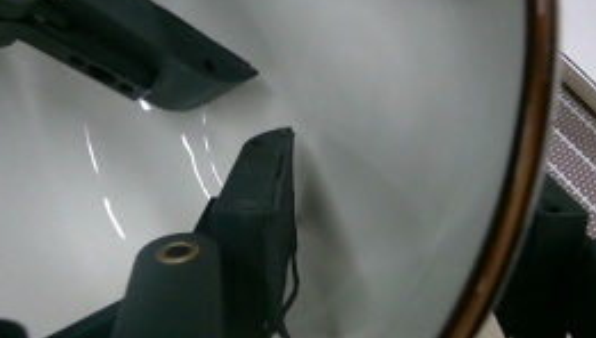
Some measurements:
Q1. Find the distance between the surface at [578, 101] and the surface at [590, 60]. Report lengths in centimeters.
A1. Estimated: 2.1 cm.

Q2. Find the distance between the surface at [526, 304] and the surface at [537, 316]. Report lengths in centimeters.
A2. Estimated: 0.3 cm.

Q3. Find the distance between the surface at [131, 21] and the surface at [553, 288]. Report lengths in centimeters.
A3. Estimated: 8.5 cm.

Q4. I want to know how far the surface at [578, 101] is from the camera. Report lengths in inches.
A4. Roughly 7.6 in from the viewpoint.

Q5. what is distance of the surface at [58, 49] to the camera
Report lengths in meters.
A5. I'd say 0.092 m.

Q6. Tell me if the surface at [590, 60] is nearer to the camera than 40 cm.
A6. yes

